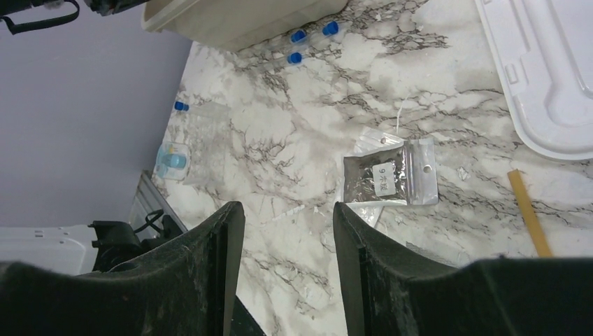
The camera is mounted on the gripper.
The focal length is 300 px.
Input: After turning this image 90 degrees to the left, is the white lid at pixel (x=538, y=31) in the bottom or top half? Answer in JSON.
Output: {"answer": "top"}
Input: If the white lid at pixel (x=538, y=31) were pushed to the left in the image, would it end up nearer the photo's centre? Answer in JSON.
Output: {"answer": "yes"}
